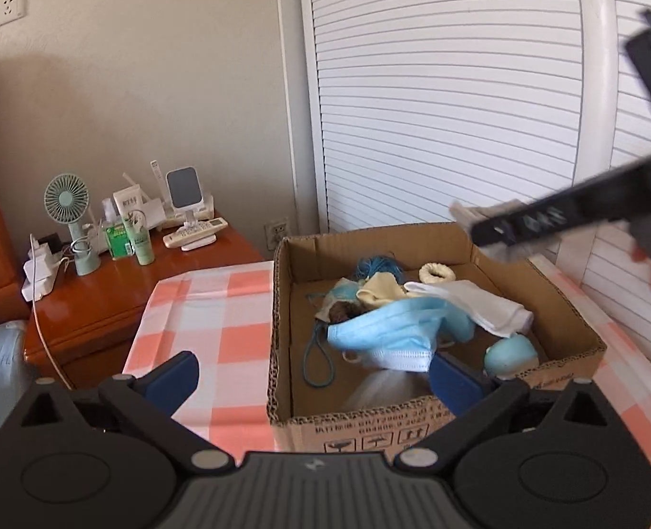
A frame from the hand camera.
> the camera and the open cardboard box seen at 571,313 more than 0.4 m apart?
No
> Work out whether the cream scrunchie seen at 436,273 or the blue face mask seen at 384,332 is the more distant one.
The cream scrunchie
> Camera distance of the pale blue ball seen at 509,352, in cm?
25.0 cm
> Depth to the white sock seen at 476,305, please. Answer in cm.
30.8 cm
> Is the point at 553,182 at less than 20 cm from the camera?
No
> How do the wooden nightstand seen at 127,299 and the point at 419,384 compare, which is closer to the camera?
The point at 419,384
